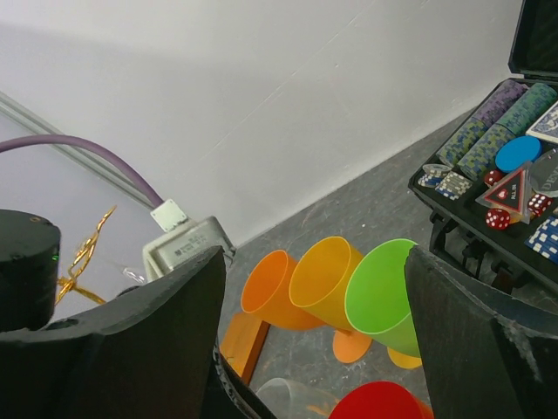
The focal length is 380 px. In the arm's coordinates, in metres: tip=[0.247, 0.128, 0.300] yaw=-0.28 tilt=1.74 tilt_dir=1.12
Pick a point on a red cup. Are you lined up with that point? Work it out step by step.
Red cup: at (381, 401)
Spot straight below the gripper: below the picture
Error right in the picture ≈ -0.074 m
Error up in the picture ≈ 0.014 m
Picture right, in the arm's axes = (cos(yaw), sin(yaw)) = (cos(-0.28), sin(-0.28)) = (0.961, -0.276)
Picture up, in the arm's axes = (-sin(yaw), cos(yaw)) = (0.276, 0.961)
Move = error right * picture right + error up * picture up = -0.074 * (0.961, -0.276) + 0.014 * (0.276, 0.961) = (-0.067, 0.034) m
Goal = tip + move = (0.247, 0.128) + (-0.067, 0.034) = (0.180, 0.162) m
Distance to move = sqrt((-0.067)^2 + 0.034^2) = 0.075 m
Lined up (within 0.02 m)? 0.075 >= 0.02, so no
